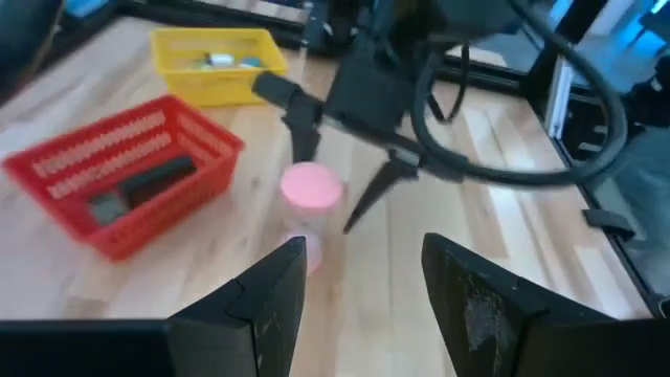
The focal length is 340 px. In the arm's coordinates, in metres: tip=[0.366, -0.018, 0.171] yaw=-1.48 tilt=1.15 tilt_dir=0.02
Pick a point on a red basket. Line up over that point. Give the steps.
Red basket: pixel (70, 168)
Where the gripper would land: below the image
Offset right in the image ≈ -0.226 m
Offset up in the image ≈ 0.161 m
Image right, in the arm's axes = (cos(yaw), sin(yaw)) = (cos(-1.48), sin(-1.48)) = (0.091, -0.996)
Image up, in the arm's axes = (-sin(yaw), cos(yaw)) = (0.996, 0.091)
Move = offset right × image right + offset up × image up = -0.226 × (0.091, -0.996) + 0.161 × (0.996, 0.091) = (0.140, 0.240) m
New position = tip + move = (0.366, -0.018) + (0.140, 0.240) = (0.506, 0.222) m
Length of the move = √(0.140² + 0.240²) = 0.278 m
Lined up to begin with (within 0.02 m)? 0.278 ≥ 0.02, so no
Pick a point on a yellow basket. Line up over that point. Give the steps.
Yellow basket: pixel (213, 87)
Where the gripper would land: below the image
Offset right in the image ≈ -0.144 m
Offset up in the image ≈ 0.320 m
Image right, in the arm's axes = (cos(yaw), sin(yaw)) = (cos(-1.48), sin(-1.48)) = (0.091, -0.996)
Image up, in the arm's axes = (-sin(yaw), cos(yaw)) = (0.996, 0.091)
Move = offset right × image right + offset up × image up = -0.144 × (0.091, -0.996) + 0.320 × (0.996, 0.091) = (0.306, 0.173) m
New position = tip + move = (0.366, -0.018) + (0.306, 0.173) = (0.672, 0.155) m
Length of the move = √(0.306² + 0.173²) = 0.352 m
Lined up to begin with (within 0.02 m)? 0.352 ≥ 0.02, so no
